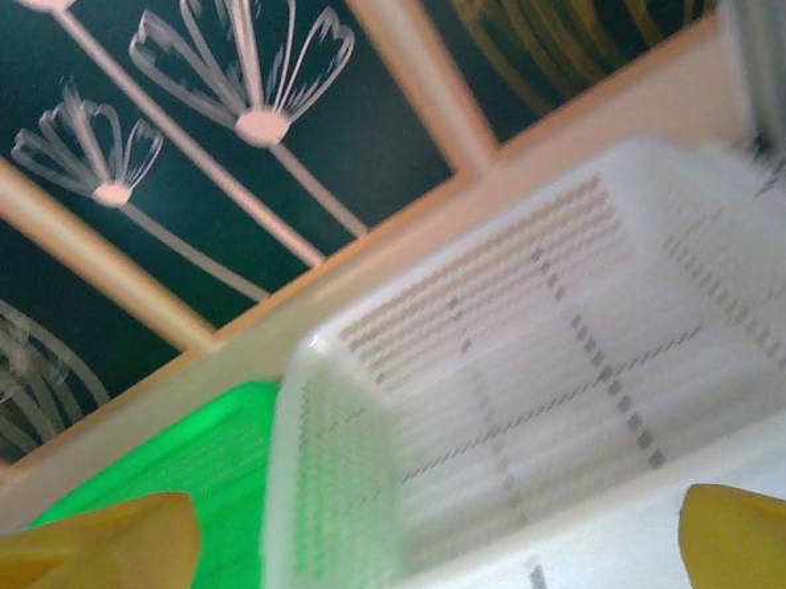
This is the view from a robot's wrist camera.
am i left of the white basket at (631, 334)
yes
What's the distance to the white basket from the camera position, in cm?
roughly 39.7 cm
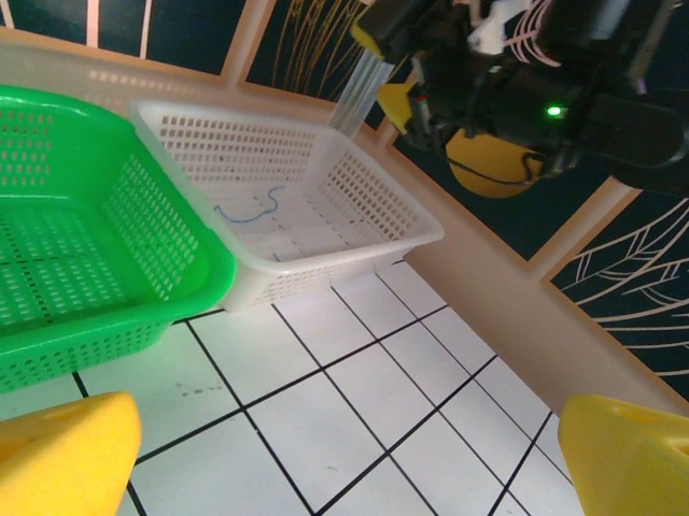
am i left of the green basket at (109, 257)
no
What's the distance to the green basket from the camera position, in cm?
roughly 39.3 cm
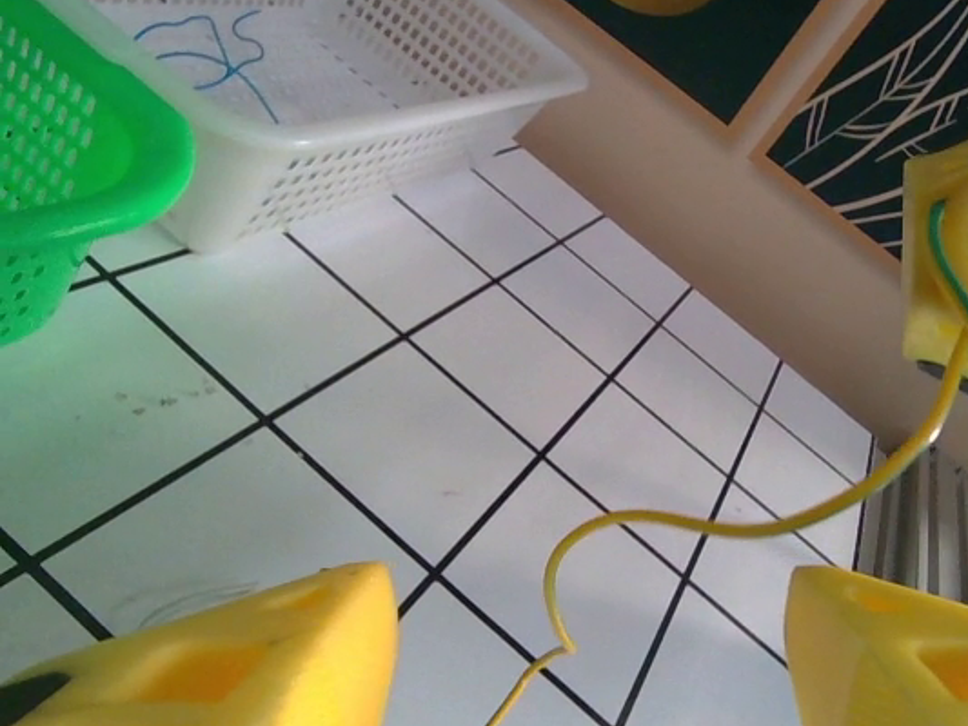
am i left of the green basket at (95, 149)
no
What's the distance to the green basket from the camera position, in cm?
roughly 27.4 cm
